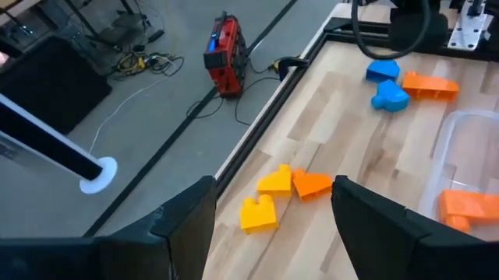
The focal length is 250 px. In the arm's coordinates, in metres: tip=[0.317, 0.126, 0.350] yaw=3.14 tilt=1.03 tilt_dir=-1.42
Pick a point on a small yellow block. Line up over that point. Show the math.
Small yellow block: at (259, 216)
Going straight down, the gripper lands: below the picture
Error right in the picture ≈ -0.080 m
Error up in the picture ≈ 0.119 m
Picture right, in the arm's axes = (cos(yaw), sin(yaw)) = (cos(3.14), sin(3.14)) = (-1.000, 0.002)
Picture up, in the arm's axes = (-sin(yaw), cos(yaw)) = (-0.002, -1.000)
Move = error right × picture right + error up × picture up = -0.080 × (-1.000, 0.002) + 0.119 × (-0.002, -1.000) = (0.080, -0.119) m
Target = tip + move = (0.317, 0.126) + (0.080, -0.119) = (0.397, 0.007) m
Distance to move = √(0.080² + (-0.119)²) = 0.143 m
Lined up already (within 0.02 m)? 0.143 ≥ 0.02, so no
